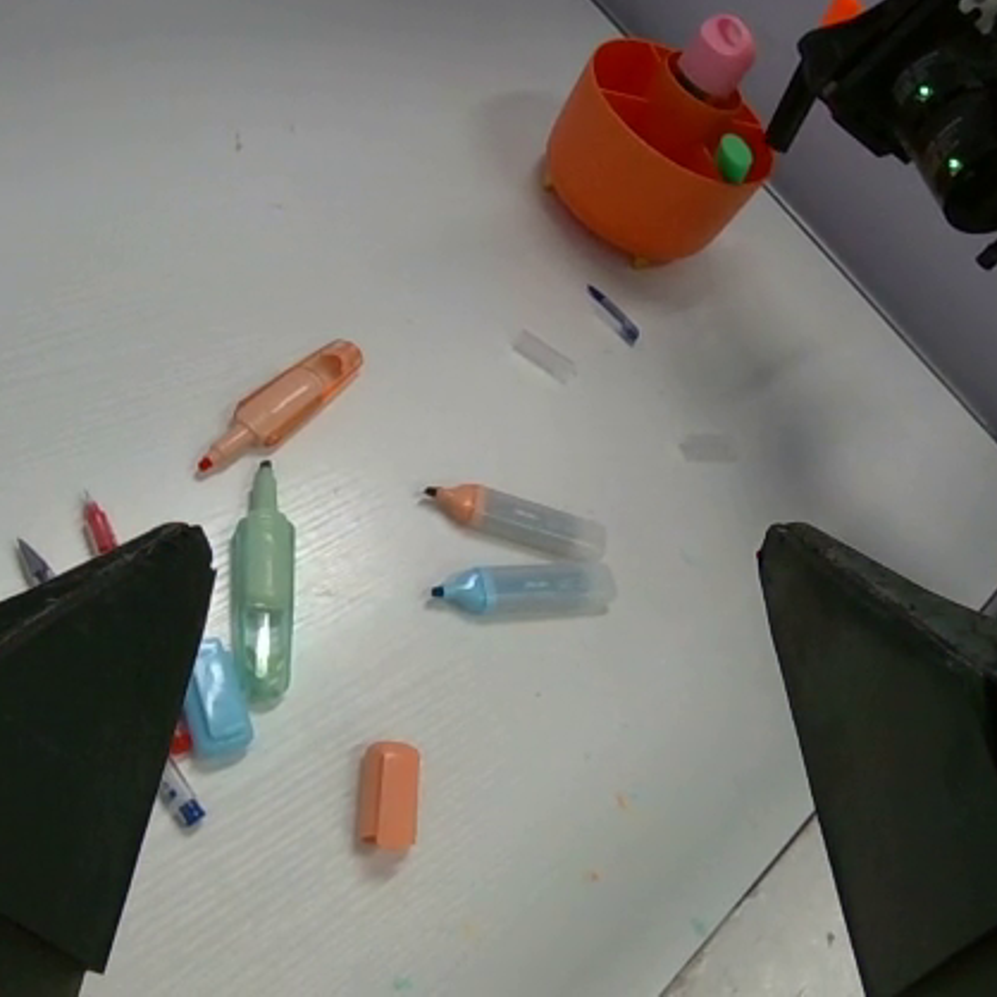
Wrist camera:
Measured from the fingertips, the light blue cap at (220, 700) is 10.2 inches away.
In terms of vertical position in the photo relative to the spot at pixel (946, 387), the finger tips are further down.
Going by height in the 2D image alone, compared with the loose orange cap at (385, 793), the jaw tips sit higher.
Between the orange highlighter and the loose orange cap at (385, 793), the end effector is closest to the loose orange cap.
